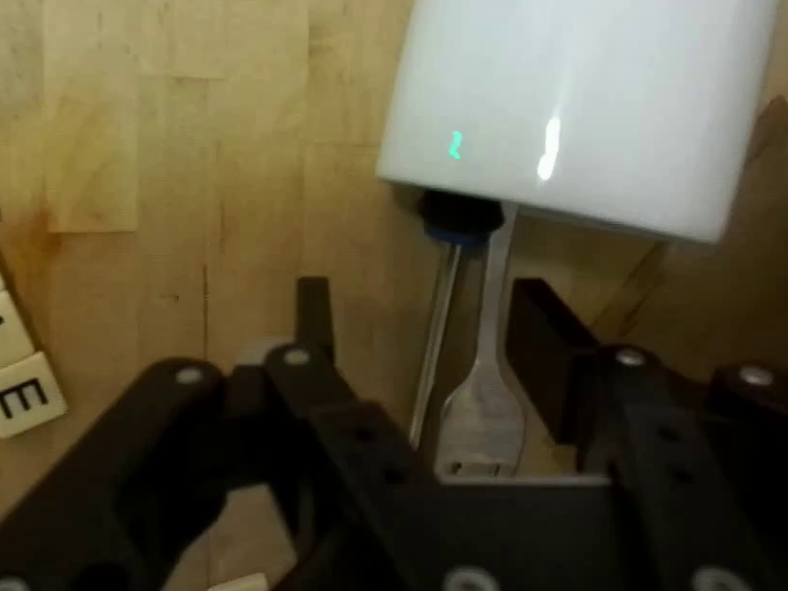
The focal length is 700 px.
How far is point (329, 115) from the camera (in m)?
0.20
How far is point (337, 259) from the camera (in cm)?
20.8
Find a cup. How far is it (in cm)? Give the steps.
Location: (584, 64)
Edge pixels: (413, 7), (764, 75)
Apparent size = √((764 − 413)² + (75 − 7)²) = 358 px
True size ≈ 7.7 cm
Depth = focal length × true size ÷ apparent size = 700 × 7.7 ÷ 358 = 15.1 cm
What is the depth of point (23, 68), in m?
0.17
